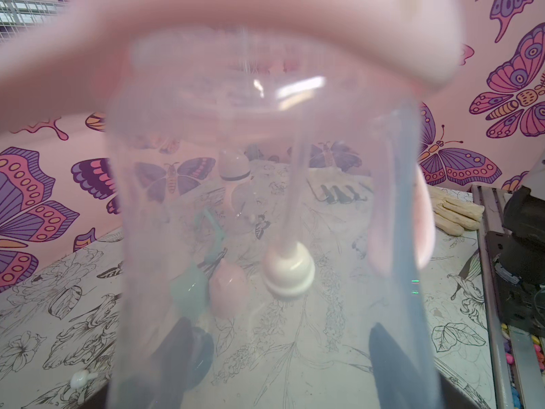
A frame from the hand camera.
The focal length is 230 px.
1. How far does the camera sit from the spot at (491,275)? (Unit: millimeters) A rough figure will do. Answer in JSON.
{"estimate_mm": 358}
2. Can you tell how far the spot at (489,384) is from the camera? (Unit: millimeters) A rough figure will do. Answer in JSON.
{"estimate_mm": 251}
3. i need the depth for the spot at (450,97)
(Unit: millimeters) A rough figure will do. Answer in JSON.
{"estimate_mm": 524}
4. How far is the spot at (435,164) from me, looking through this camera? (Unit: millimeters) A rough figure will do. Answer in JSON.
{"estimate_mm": 603}
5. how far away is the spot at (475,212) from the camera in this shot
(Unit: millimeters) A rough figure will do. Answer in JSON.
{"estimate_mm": 471}
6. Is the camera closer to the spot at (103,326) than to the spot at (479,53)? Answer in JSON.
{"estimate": true}
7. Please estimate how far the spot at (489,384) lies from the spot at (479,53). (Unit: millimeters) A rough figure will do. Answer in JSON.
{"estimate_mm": 571}
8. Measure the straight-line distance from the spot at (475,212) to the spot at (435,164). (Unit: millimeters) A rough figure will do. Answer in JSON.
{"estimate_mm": 178}
